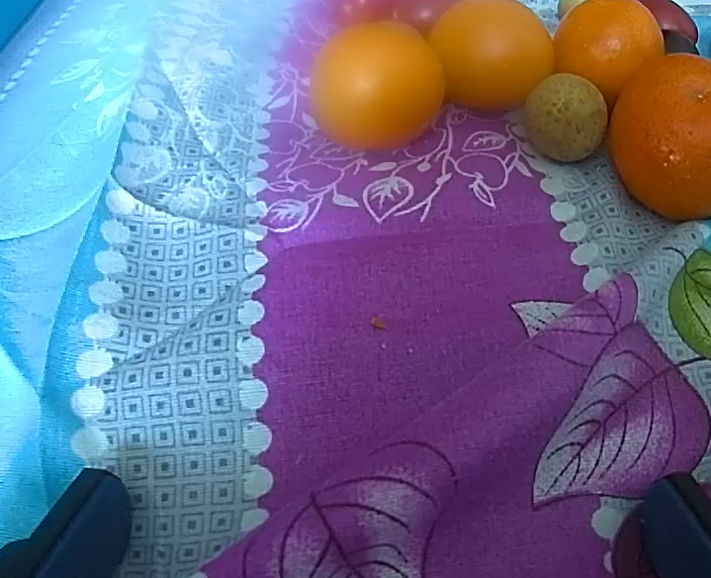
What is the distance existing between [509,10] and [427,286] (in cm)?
9.2

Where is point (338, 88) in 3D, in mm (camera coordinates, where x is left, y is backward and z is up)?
(5, -153, 52)

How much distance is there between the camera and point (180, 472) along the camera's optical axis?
0.346 ft

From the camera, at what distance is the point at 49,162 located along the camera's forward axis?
0.525 ft

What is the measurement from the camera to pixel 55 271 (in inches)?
5.28

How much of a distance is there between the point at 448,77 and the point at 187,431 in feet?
0.40

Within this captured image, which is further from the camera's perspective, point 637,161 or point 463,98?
point 463,98

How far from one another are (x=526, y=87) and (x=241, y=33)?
106mm

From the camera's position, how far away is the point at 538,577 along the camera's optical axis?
9.1 cm

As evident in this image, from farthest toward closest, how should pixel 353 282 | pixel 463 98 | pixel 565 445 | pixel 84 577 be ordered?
pixel 463 98 > pixel 353 282 > pixel 565 445 > pixel 84 577

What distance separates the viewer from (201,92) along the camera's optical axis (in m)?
0.18

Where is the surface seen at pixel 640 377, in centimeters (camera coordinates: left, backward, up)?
(-5.9, -11.6, -1.8)

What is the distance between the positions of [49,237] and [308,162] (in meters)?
0.07

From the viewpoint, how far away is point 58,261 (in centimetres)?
13.6

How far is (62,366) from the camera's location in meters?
0.12

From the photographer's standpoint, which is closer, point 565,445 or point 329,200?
point 565,445

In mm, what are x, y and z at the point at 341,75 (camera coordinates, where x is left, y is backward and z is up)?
(4, -152, 56)

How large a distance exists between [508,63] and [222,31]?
0.353ft

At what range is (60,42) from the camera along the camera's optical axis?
219mm

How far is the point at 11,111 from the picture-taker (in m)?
0.19

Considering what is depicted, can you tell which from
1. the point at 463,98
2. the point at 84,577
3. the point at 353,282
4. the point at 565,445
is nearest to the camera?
the point at 84,577

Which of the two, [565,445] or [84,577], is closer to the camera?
[84,577]

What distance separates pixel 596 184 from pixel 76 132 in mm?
154
